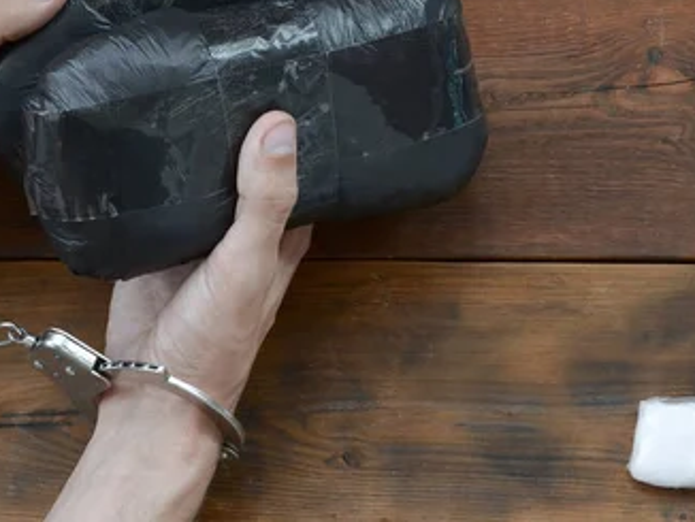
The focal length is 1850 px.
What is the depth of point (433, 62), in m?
0.74
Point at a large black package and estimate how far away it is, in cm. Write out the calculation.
Pixel: (218, 82)
Edge pixels: (26, 180), (470, 52)
Size in pixels = sqrt((470 - 26)^2 + (180 - 52)^2) = 462 px
Physical size: about 18.1 cm
Distance = focal length * physical size / size in pixels = 1850 * 18.1 / 462 = 72.5 cm
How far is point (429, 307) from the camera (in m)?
0.84
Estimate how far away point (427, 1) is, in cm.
74.5
